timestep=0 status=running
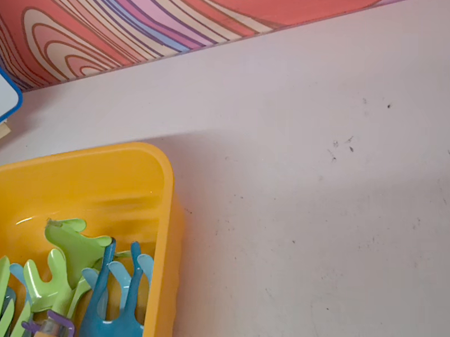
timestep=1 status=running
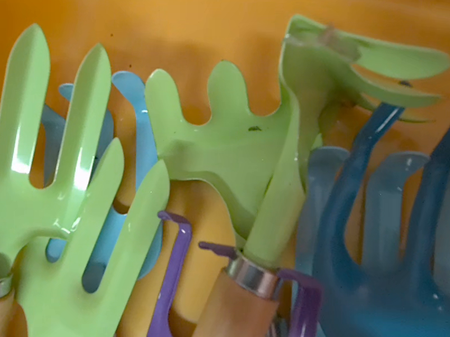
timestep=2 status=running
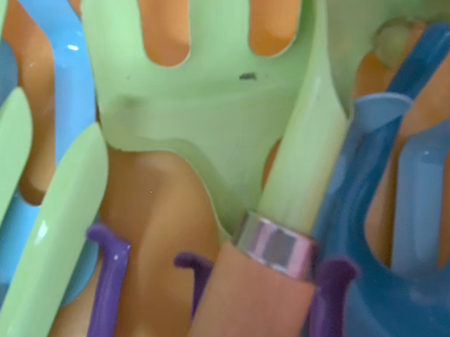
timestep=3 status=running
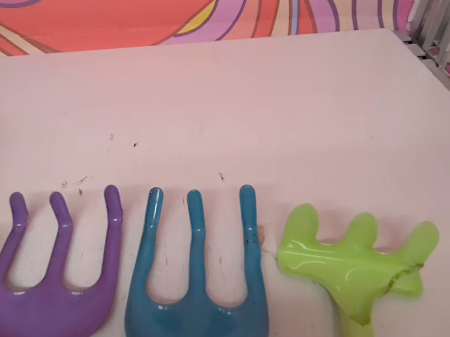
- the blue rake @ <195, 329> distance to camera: 18.6 centimetres
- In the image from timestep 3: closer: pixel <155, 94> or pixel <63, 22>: pixel <155, 94>
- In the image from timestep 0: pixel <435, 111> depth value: 35.3 centimetres
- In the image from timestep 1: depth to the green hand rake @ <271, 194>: 13.8 centimetres
